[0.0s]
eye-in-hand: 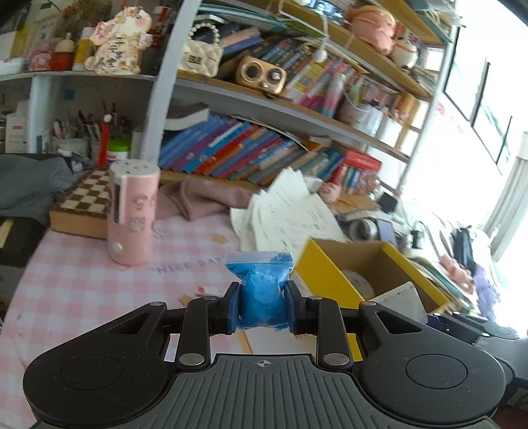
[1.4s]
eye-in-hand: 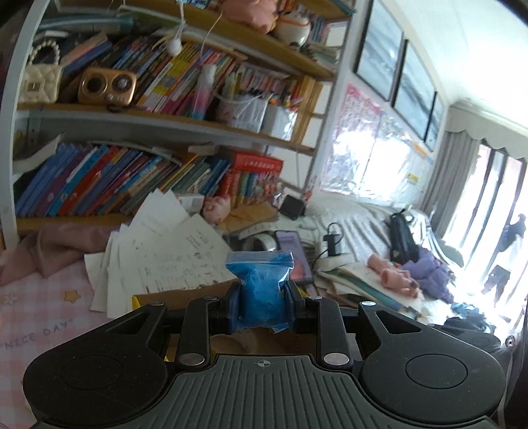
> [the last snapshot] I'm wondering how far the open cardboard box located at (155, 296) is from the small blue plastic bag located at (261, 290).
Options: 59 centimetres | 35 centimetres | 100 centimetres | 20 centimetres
20 centimetres
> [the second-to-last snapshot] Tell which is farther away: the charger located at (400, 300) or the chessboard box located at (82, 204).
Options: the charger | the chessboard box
the chessboard box
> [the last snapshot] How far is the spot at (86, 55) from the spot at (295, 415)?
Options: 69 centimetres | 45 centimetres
69 centimetres
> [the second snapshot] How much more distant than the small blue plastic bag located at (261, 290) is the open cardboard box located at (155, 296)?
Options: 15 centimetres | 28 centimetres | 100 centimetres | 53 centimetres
15 centimetres
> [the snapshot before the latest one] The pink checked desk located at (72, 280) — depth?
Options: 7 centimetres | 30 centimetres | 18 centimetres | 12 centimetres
30 centimetres
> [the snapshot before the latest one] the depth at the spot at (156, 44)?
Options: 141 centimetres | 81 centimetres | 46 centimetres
46 centimetres
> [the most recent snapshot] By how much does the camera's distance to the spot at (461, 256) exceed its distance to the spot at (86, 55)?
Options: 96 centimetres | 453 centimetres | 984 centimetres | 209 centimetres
209 centimetres
